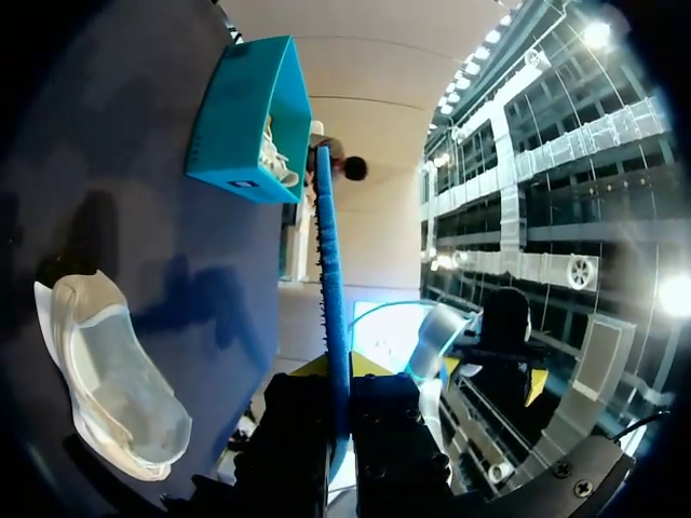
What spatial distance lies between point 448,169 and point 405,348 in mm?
6549

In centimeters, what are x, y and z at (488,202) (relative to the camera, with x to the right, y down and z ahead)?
(387.1, -166.1, 503.9)

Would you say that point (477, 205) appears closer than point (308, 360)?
No

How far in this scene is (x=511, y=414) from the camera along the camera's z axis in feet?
11.315

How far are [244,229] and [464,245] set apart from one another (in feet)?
21.893

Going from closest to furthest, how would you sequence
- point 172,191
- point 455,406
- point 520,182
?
point 172,191 → point 520,182 → point 455,406

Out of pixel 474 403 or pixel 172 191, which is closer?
pixel 172 191

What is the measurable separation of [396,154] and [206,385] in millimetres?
2715

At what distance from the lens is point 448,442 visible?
196.54 inches

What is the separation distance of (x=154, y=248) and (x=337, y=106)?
2368 millimetres

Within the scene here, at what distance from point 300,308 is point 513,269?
4581 mm

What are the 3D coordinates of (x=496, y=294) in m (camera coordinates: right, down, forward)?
(0.202, 0.039, 0.252)

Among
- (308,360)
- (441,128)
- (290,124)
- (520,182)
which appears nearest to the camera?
(290,124)

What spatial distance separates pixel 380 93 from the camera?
1747 millimetres

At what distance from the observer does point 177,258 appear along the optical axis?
30.5cm

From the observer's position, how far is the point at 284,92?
1.531 feet

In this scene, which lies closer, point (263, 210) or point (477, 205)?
point (263, 210)

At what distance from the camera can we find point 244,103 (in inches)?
10.70

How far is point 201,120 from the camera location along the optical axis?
27.5cm

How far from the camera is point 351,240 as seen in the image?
7.851ft

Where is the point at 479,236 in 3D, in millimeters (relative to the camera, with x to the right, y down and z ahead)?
(3739, -760, 5427)

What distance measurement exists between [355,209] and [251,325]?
198.0cm

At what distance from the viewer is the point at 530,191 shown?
3724 millimetres
